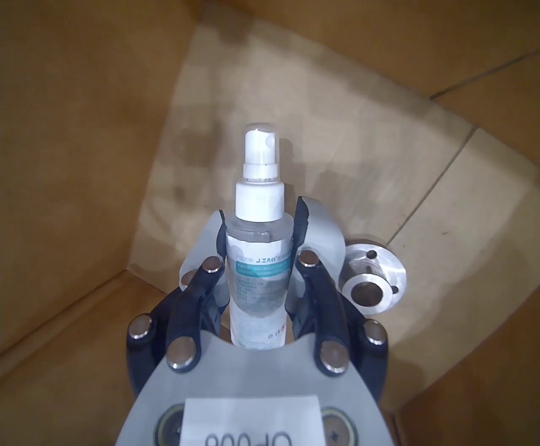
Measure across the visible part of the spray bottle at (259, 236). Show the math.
True size: about 3.3 cm
Edges: (227, 236), (291, 236)
Size in pixels = 291 - 227 = 64 px
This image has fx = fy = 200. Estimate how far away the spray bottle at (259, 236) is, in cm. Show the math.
Distance = focal length * true size / size in pixels = 200 * 3.3 / 64 = 10.3 cm
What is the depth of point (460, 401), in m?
0.130
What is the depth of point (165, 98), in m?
0.125
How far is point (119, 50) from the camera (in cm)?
8.6
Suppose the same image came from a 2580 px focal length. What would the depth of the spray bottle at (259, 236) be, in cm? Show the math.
Distance = focal length * true size / size in pixels = 2580 * 3.3 / 64 = 133.0 cm
